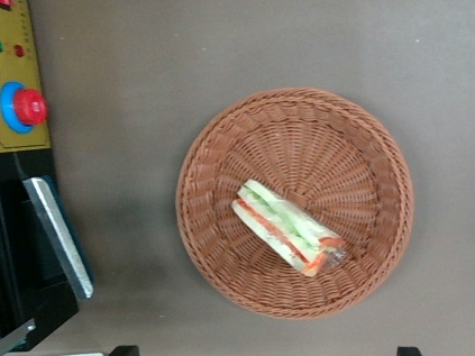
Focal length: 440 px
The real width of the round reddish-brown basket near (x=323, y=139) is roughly 29.5 cm.
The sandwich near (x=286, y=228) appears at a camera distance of 50.6 cm.
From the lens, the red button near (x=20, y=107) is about 48.9 cm away.
